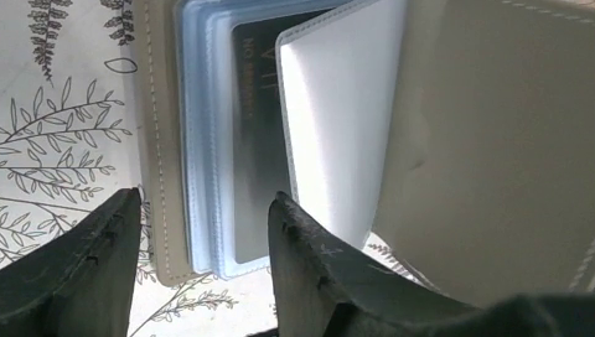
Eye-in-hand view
Prompt: Compute the norm of the vector from the card holder seen at (538, 129) to the spot at pixel (236, 14). Report lengths in cm. Digits only.
Response: 8.5

Prompt: Measure how far the spot at pixel (435, 187) and the spot at pixel (516, 17) are from each other. Report lengths in cm. Digits only.
Response: 5.8

Prompt: What is the distance between the camera and the card holder seen at (538, 129) (cm)? Digits only.
Response: 15.1

Prompt: How far away does the spot at pixel (34, 319) sit from the point where this was shot (cm)? Digits only.
Response: 5.7

Prompt: Find which of the spot at pixel (431, 31) and the spot at pixel (236, 14) lies farther from the camera.
Response: spot at pixel (431, 31)

Prompt: Of the spot at pixel (435, 187) and the spot at pixel (516, 17), which one is farther from the camera?
Response: spot at pixel (435, 187)

